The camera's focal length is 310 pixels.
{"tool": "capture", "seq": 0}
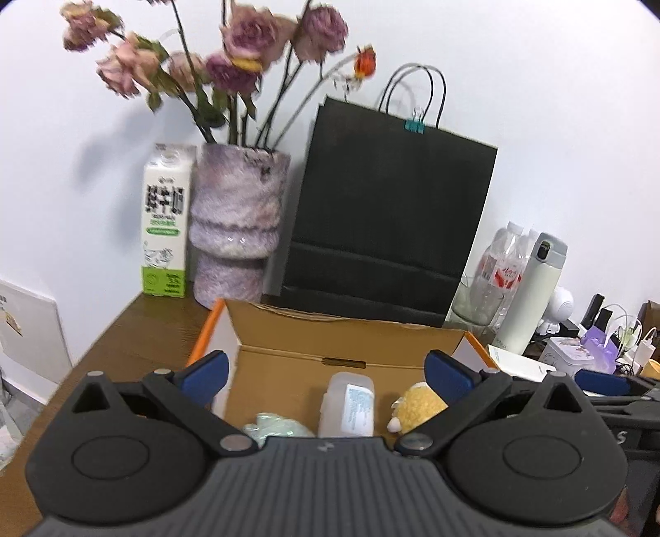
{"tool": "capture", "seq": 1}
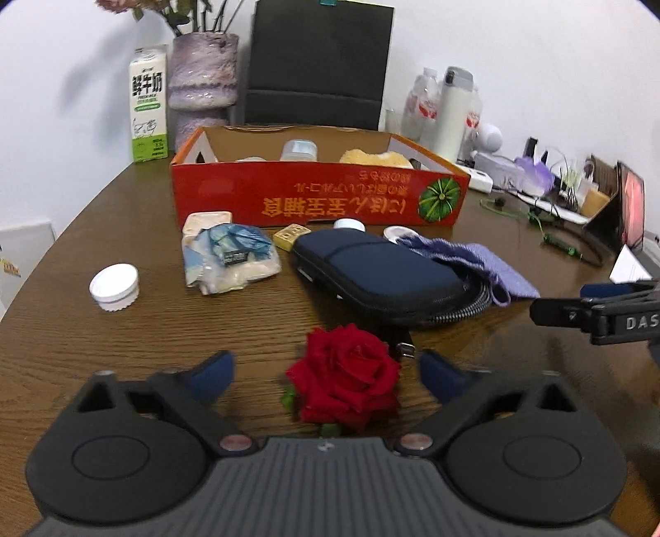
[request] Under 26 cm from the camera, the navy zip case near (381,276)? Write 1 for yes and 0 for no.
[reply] 1
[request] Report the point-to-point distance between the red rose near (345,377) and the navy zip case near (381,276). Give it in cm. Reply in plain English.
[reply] My estimate is 6.7 cm.
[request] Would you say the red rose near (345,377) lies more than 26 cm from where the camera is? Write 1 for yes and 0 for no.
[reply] 0
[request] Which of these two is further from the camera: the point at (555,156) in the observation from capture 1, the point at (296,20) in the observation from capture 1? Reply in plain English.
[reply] The point at (555,156) in the observation from capture 1 is more distant.
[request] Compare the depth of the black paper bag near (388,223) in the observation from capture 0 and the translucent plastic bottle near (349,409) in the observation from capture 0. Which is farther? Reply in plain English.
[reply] Looks like the black paper bag.
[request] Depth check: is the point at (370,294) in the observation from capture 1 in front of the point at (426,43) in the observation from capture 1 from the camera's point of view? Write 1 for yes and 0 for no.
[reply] 1
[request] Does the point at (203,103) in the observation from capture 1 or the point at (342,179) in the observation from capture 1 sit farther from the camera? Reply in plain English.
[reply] Looks like the point at (203,103) in the observation from capture 1.
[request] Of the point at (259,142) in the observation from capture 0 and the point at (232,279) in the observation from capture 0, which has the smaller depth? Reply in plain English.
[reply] That's the point at (259,142) in the observation from capture 0.
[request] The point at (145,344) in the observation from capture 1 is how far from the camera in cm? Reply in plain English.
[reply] The point at (145,344) in the observation from capture 1 sits about 17.1 cm away.
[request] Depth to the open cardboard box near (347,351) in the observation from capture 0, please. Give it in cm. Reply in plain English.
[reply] I'd say 38.6 cm.
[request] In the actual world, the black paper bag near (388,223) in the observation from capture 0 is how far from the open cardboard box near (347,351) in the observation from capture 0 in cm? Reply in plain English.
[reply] ~17.8 cm
